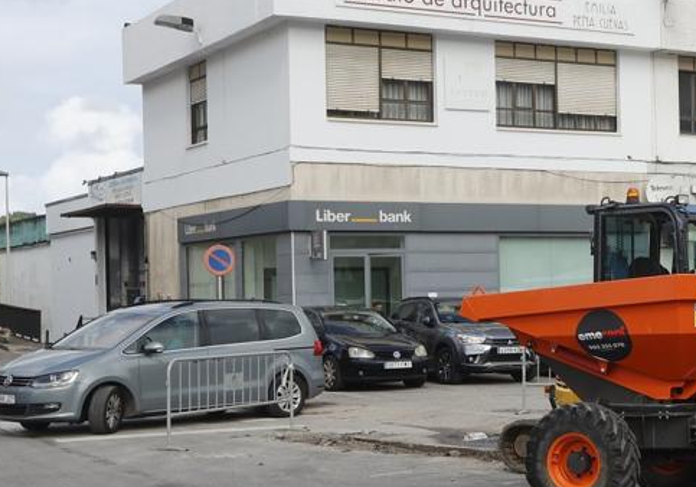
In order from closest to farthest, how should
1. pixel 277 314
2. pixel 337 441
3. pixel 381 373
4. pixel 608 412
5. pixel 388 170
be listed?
pixel 608 412, pixel 337 441, pixel 277 314, pixel 381 373, pixel 388 170

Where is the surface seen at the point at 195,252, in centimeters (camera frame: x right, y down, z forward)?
(-401, 26, 3910)

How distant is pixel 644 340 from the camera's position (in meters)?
10.9

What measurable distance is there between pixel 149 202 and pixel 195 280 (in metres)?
4.16

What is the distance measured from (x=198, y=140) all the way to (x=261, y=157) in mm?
4615

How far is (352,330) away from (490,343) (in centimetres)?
274

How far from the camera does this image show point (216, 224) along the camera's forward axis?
121 ft

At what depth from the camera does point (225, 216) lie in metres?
36.4

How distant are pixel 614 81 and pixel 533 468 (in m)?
26.6

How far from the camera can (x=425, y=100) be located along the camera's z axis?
3492cm

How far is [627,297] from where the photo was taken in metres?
10.9

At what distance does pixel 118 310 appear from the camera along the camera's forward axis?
71.8ft

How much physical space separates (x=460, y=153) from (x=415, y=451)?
18.6 m

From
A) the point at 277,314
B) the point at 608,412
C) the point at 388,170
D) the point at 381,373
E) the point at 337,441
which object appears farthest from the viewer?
the point at 388,170

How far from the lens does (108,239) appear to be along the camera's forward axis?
156ft

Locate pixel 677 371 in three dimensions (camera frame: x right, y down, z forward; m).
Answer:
(2.55, 0.99, 10.96)

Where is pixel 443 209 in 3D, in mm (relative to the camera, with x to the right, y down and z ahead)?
(2273, -811, 34471)

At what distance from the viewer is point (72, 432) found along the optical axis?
20.5 metres

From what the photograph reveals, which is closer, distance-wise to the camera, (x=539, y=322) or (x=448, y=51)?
(x=539, y=322)

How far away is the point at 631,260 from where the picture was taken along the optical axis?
12711 millimetres

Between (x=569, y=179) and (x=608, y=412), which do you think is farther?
(x=569, y=179)

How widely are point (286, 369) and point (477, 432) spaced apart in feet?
14.0
